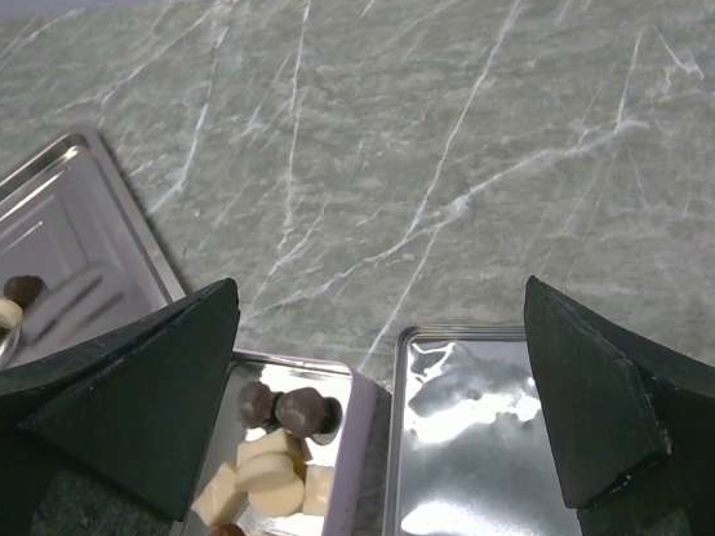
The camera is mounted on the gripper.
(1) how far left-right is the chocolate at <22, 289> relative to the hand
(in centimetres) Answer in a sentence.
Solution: The side-to-side move that centers the gripper on the chocolate at <22, 289> is 32.5 cm left.
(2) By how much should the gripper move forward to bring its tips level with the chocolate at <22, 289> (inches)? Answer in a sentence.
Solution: The fingertips would draw even with the chocolate at <22, 289> after a forward move of 6.2 in.
